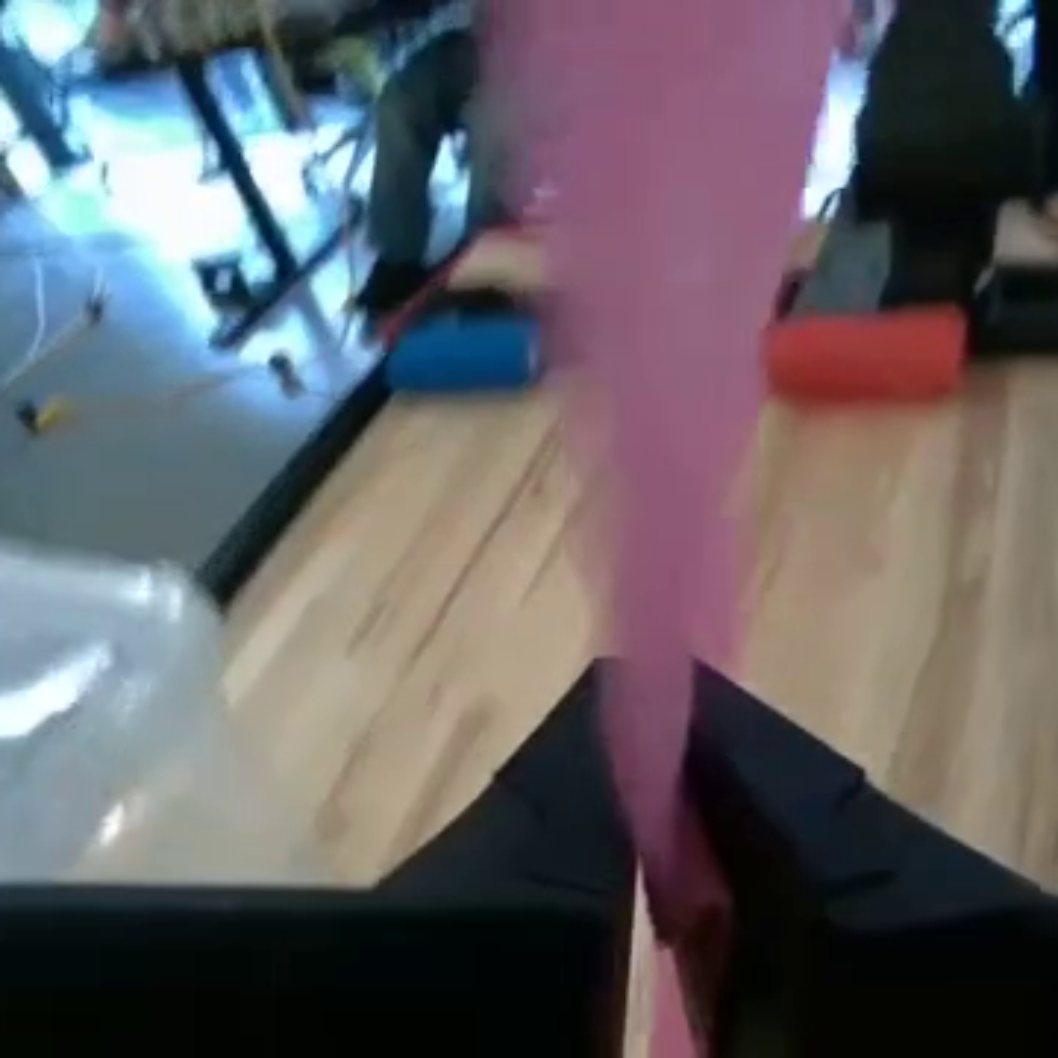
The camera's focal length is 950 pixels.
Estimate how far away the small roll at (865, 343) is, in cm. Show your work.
True size ≈ 4.7 cm
Opposite edges: (864, 314), (867, 396)
Size in the image = √((867 − 864)² + (396 − 314)²) = 82 px
Distance from the camera = focal length × true size / size in the image = 950 × 4.7 / 82 = 54.5 cm
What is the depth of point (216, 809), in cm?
36.8
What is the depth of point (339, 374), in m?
2.751
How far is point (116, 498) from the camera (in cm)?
258.7
